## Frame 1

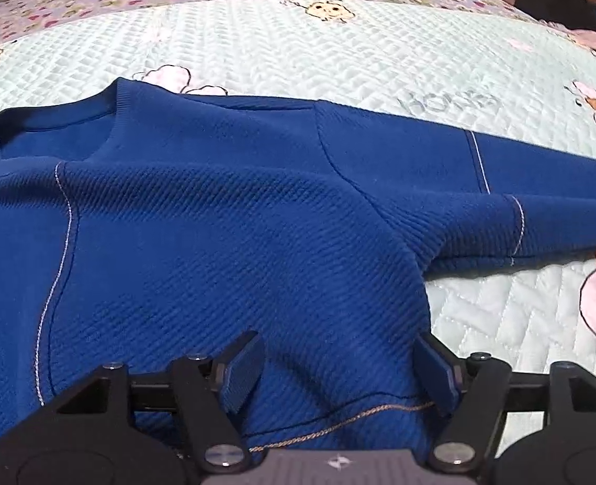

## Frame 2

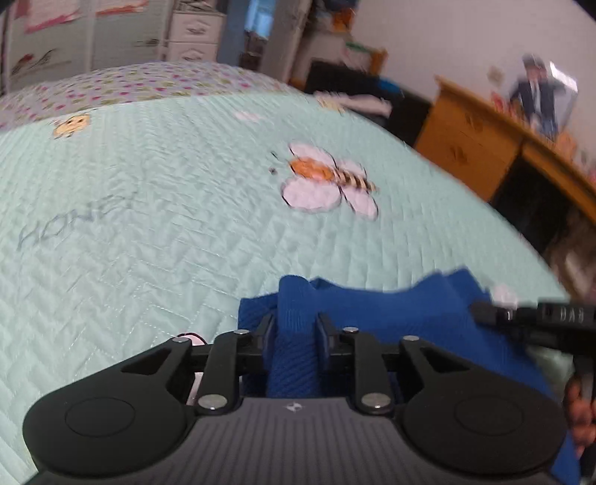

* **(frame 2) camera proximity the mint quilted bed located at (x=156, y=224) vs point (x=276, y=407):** Point (x=276, y=407)
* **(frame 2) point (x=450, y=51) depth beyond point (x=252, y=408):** 114.8 centimetres
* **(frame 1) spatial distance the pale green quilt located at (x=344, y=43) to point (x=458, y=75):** 14.2 centimetres
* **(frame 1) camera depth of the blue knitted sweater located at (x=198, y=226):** 18.6 centimetres
